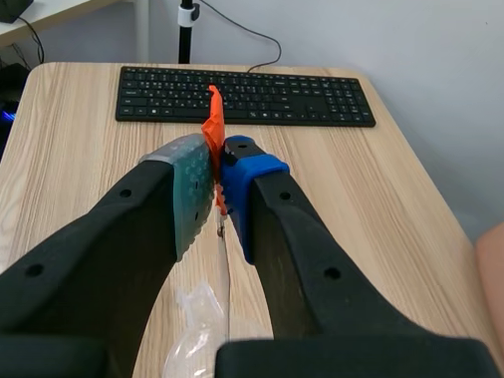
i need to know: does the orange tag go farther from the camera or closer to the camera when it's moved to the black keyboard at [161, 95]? Farther.
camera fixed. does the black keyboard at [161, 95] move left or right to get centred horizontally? Right.
